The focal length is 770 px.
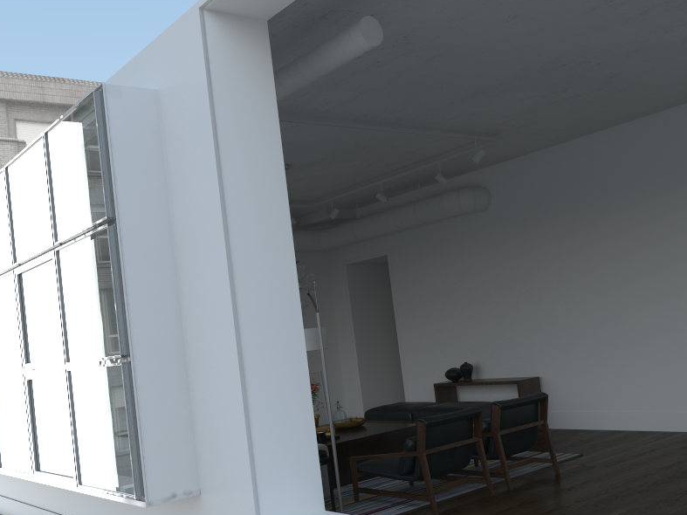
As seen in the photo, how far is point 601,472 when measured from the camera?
6.37 meters

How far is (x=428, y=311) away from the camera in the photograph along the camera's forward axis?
10.6 metres

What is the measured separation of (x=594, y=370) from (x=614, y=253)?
1.31 metres

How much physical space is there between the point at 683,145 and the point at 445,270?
3.43m

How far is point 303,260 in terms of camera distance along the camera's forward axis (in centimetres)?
1188

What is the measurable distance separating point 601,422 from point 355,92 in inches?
189

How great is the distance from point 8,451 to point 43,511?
17655 millimetres

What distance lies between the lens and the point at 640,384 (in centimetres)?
821

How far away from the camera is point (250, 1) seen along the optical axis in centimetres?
344

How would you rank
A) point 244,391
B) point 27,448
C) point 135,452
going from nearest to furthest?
point 244,391 → point 135,452 → point 27,448

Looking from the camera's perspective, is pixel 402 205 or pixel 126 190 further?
pixel 402 205

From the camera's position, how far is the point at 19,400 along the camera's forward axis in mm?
21973

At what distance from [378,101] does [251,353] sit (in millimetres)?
3563

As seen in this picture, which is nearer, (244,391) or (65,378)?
(244,391)

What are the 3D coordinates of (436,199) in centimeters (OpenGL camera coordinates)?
(116, 73, -982)

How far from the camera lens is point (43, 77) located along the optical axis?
15733 mm

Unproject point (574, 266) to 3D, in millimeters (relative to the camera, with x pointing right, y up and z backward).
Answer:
(2591, -106, -8790)

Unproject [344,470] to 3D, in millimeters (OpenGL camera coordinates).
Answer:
(8, -1936, -6987)

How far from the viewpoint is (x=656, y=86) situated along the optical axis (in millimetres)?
7053

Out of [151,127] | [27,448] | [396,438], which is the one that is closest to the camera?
[151,127]

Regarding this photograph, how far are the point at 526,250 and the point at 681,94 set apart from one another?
2.54 meters

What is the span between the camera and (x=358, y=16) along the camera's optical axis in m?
4.64

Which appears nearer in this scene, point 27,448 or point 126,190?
point 126,190
